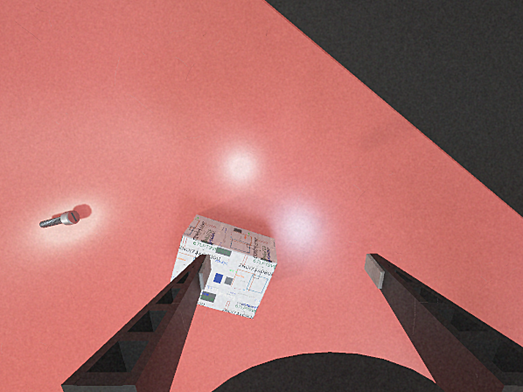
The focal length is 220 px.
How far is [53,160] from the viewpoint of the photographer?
22.2 cm

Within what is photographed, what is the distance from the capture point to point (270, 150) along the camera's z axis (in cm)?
21.9

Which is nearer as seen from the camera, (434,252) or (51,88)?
(51,88)

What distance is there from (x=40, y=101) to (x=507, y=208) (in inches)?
19.15

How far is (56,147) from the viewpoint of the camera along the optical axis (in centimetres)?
21.8

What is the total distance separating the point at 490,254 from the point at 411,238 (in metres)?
0.10

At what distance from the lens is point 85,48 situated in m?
0.19

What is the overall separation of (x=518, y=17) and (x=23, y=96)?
1640 millimetres

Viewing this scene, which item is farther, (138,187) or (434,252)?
(434,252)

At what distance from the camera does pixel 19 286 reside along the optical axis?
0.902ft

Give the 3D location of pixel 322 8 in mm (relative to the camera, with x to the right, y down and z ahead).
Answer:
(257, -791, 912)

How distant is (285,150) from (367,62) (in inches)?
41.21

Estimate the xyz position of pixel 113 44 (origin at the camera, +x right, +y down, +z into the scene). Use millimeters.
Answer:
(-128, -132, 188)

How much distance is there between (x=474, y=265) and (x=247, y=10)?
1.206 feet

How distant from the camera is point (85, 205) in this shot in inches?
9.41

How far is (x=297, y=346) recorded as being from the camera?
0.31 meters

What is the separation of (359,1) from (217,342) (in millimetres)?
1269

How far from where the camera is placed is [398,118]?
0.683ft

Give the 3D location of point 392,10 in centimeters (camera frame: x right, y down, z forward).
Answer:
(55.4, -78.2, 91.4)

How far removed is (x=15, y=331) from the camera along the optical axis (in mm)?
300
